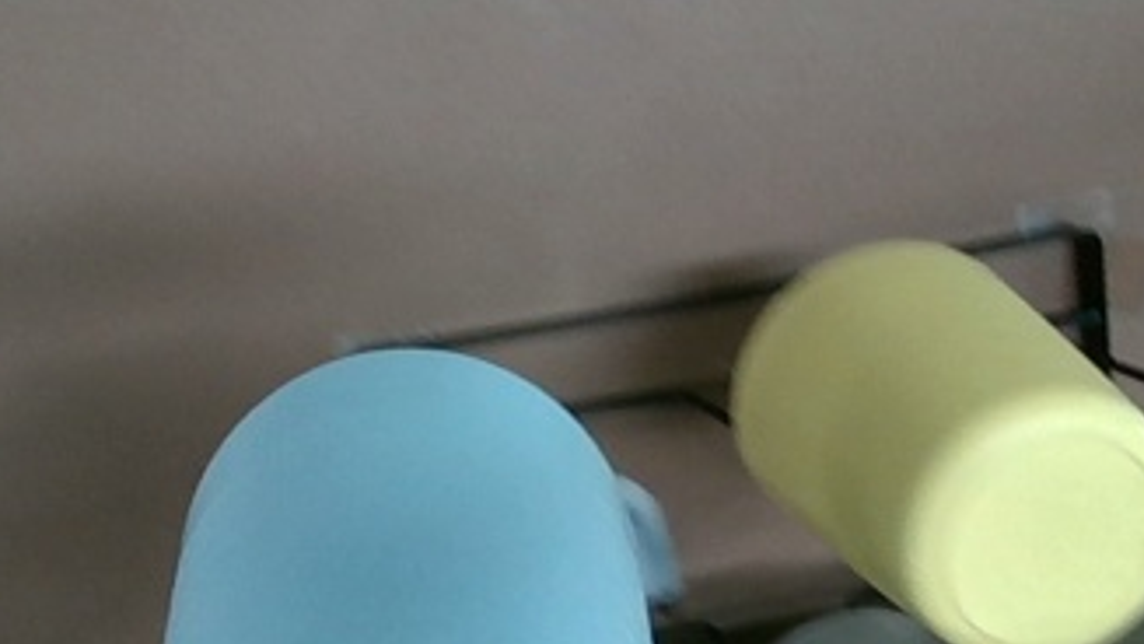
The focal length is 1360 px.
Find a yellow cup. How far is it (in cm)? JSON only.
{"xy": [918, 414], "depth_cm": 27.1}
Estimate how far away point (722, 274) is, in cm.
40.5
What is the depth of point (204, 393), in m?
0.389
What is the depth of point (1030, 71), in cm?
40.6
